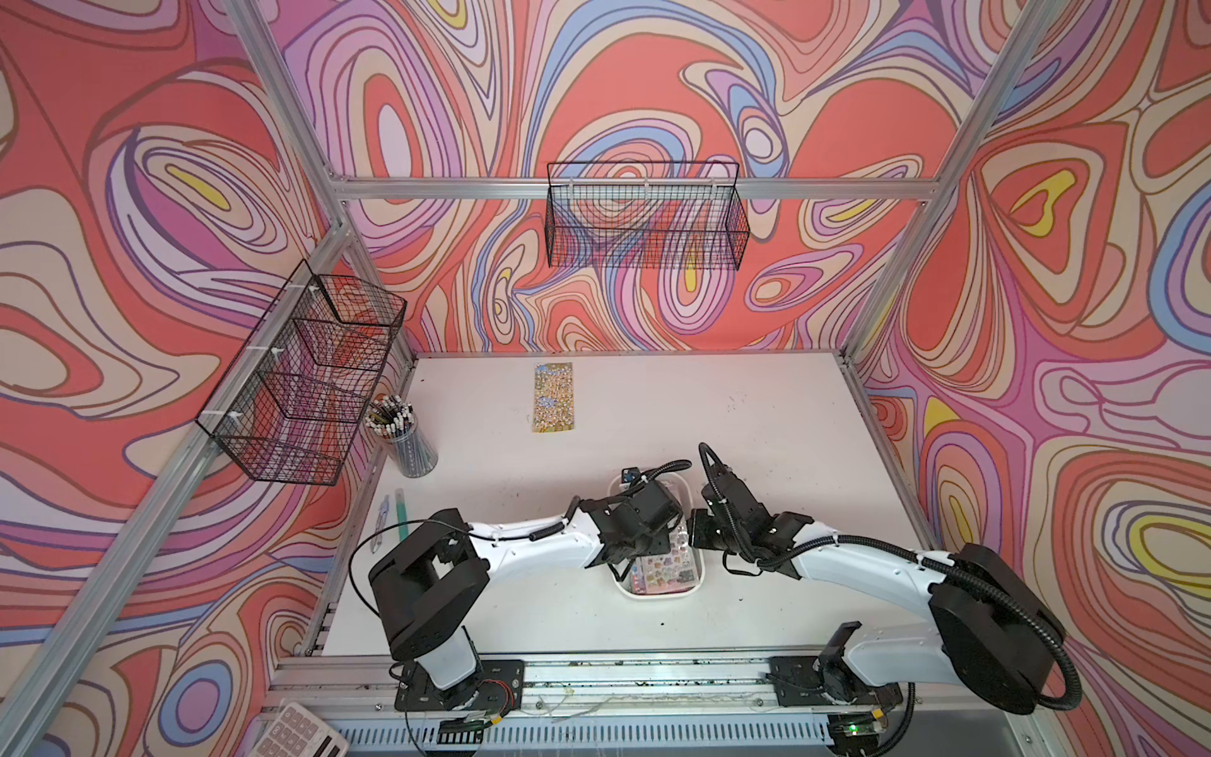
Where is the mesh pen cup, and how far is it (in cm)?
(419, 458), 96.6 cm
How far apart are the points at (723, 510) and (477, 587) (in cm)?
37.5
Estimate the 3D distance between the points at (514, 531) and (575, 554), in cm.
8.9
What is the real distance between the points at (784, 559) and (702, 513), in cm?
19.3
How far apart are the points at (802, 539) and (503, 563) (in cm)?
38.4
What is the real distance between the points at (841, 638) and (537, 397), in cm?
77.5
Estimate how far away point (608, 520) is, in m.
0.62
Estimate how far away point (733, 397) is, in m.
1.14
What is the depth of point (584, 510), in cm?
60.6
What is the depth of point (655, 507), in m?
0.65
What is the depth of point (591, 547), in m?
0.57
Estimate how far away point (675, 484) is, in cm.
93.4
